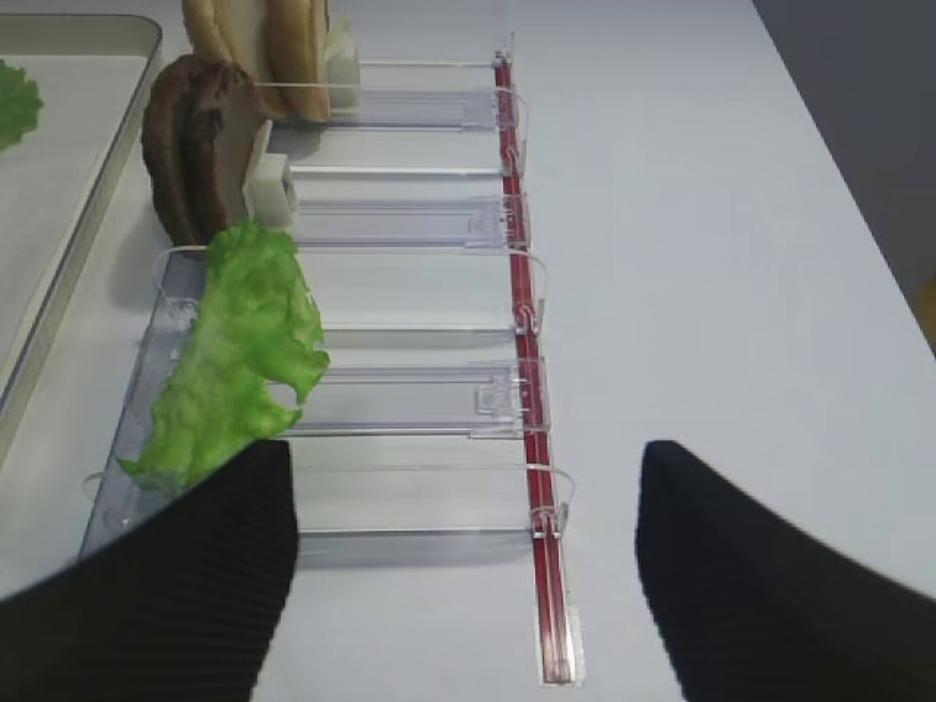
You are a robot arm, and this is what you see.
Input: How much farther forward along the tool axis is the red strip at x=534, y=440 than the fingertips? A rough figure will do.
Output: 17 cm
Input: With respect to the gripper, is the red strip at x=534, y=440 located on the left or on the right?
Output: Right
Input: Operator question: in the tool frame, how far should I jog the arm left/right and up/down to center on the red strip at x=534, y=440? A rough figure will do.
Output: Right: 3 cm, down: 10 cm
